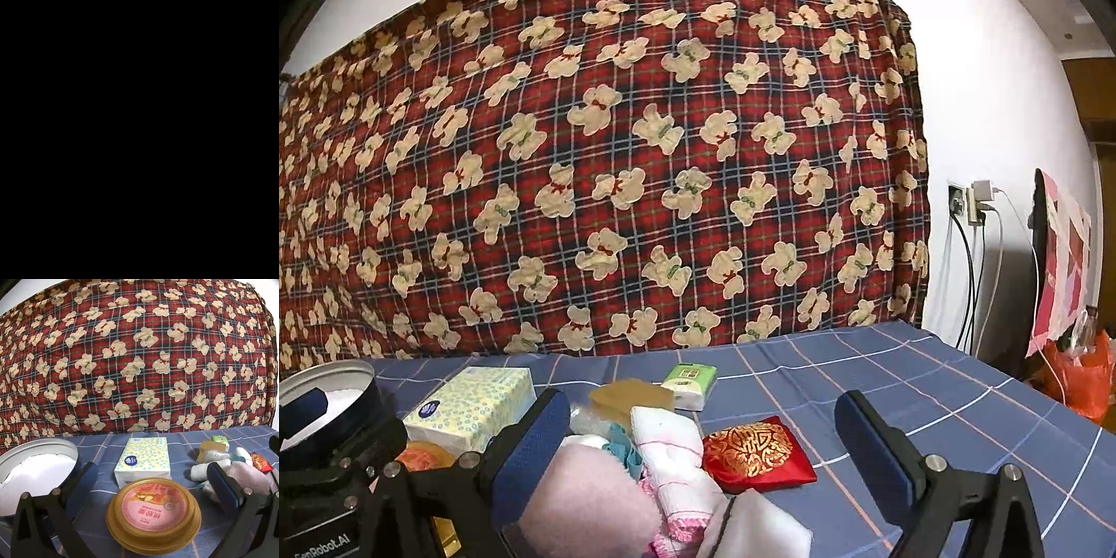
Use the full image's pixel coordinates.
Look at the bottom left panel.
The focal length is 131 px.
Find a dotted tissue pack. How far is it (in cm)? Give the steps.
Position in the image: (144, 459)
Endpoints: (116, 465), (168, 454)
Size in the image = √((168 − 116)² + (465 − 454)²) = 53 px
True size ≈ 9.7 cm
Distance = focal length × true size ÷ size in the image = 131 × 9.7 ÷ 53 = 24.0 cm
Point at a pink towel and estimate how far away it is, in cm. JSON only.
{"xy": [250, 479], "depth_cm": 12.9}
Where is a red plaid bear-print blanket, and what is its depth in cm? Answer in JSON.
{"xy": [134, 354], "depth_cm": 36.2}
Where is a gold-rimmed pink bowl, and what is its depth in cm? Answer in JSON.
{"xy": [153, 511], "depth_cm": 12.5}
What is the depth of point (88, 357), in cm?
34.2
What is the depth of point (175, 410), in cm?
46.1
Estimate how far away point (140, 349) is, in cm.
35.8
